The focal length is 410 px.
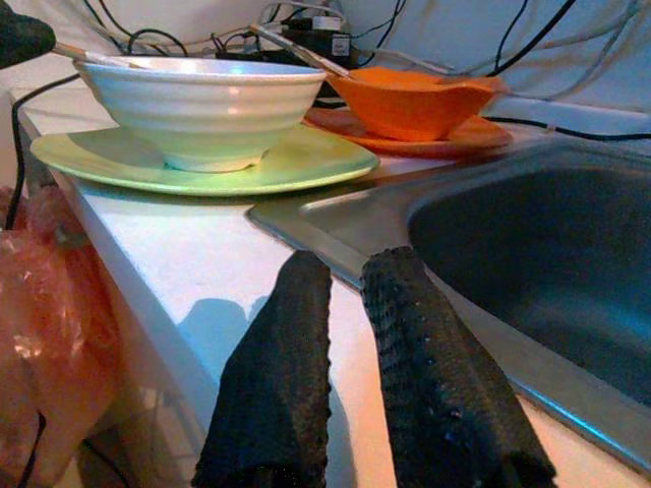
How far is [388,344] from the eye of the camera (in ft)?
0.250

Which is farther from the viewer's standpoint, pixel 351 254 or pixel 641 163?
pixel 641 163

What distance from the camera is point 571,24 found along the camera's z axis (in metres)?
0.456

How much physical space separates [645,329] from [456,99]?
260 millimetres

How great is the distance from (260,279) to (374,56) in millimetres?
640

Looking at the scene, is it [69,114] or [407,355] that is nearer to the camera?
[407,355]

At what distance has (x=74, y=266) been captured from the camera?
0.415 meters

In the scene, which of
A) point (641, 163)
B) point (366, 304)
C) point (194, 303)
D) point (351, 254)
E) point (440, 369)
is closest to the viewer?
point (440, 369)

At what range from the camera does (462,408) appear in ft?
0.188

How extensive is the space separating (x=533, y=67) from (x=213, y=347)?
533 millimetres

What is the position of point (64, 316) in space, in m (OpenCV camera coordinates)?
(-0.258, 0.079, 0.402)

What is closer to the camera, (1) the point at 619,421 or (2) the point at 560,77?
(1) the point at 619,421

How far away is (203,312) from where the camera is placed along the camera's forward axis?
0.148 m

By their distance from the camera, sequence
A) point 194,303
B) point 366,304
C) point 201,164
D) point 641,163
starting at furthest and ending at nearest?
point 641,163, point 201,164, point 194,303, point 366,304

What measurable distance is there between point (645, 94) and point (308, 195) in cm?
41.1

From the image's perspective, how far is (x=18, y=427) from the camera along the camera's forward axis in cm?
39.3

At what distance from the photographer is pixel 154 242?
192mm

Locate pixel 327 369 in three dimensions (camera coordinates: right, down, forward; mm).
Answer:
(0, 22, 68)

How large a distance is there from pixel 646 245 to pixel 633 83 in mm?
204

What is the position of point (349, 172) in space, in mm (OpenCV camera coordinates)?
(14, -39, 247)

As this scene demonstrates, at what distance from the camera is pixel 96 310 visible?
42.9 centimetres

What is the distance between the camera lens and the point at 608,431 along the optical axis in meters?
0.106

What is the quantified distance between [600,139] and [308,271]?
48.4 cm
